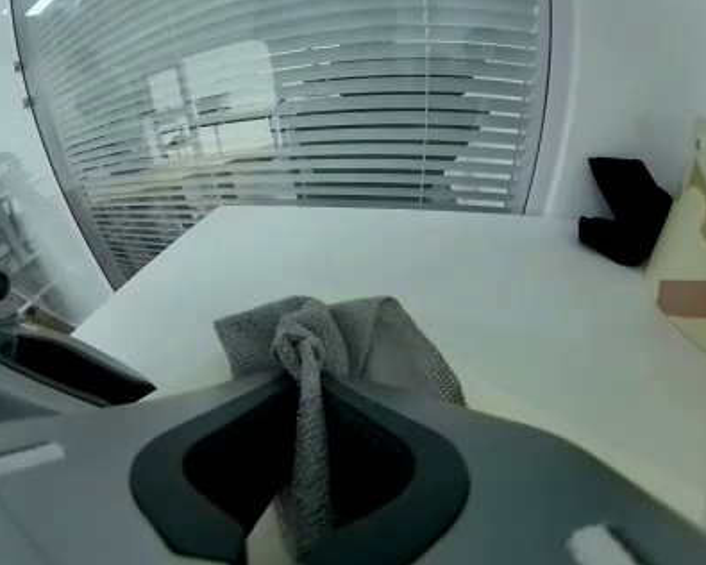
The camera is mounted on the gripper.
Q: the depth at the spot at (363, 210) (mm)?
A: ~395 mm
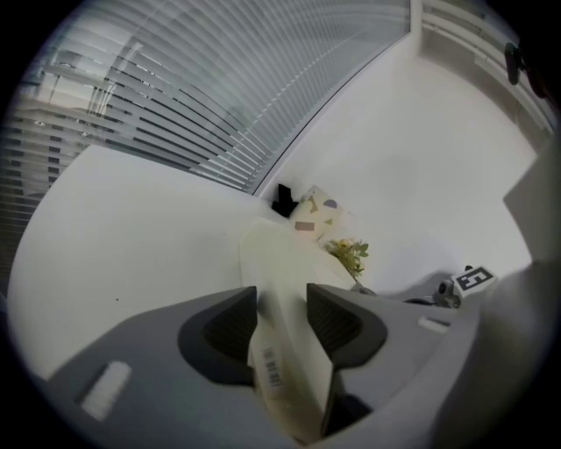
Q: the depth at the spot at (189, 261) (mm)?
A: ~125 mm
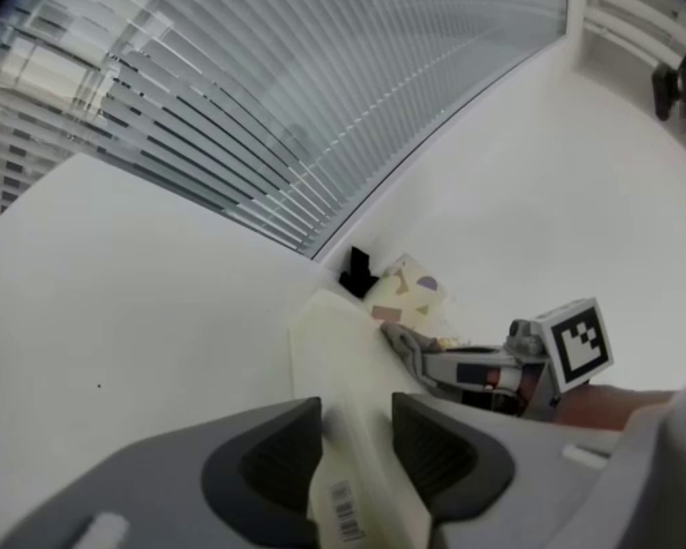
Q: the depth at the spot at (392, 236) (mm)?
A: ~671 mm
